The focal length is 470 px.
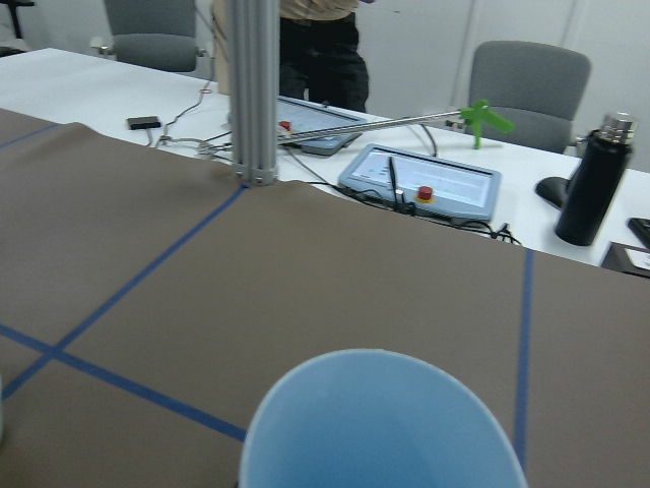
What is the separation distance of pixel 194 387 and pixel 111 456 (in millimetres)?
79

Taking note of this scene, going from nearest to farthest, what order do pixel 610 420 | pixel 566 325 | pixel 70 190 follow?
pixel 610 420
pixel 566 325
pixel 70 190

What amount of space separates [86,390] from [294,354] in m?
0.176

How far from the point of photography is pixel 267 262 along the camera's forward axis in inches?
21.62

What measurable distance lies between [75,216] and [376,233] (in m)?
0.387

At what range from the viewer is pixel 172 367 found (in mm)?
413

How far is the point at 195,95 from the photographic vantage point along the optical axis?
4.464 feet

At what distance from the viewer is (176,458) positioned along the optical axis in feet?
1.131

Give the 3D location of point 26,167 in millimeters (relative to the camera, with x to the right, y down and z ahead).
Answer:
(-442, -111, 692)

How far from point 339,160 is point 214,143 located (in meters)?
0.291

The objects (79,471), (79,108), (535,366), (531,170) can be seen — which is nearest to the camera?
(79,471)

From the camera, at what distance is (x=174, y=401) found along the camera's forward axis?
1.262 ft

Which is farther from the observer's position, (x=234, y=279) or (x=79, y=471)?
(x=234, y=279)

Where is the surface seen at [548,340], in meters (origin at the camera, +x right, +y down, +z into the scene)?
(0.231, 0.101, 0.483)

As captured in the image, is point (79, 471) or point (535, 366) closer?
point (79, 471)

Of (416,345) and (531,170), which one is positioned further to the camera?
(531,170)

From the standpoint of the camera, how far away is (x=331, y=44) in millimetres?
1565

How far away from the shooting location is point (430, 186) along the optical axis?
911mm

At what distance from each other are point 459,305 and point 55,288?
428mm

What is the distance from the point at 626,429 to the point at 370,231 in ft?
1.140

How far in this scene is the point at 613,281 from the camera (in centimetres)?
57.9

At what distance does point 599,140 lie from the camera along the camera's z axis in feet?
2.479

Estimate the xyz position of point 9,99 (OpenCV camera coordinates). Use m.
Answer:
(-0.841, -0.381, 1.243)
